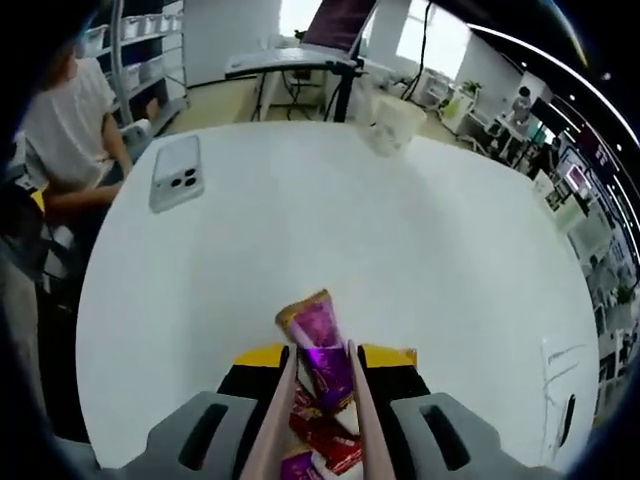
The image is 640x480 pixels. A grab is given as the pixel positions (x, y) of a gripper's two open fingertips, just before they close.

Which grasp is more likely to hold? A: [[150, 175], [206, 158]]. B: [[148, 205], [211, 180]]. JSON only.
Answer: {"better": "A", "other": "off_balance"}

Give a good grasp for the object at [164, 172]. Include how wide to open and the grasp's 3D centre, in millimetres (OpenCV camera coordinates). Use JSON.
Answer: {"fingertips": [[149, 179], [206, 157]], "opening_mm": 90, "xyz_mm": [-198, -107, 221]}

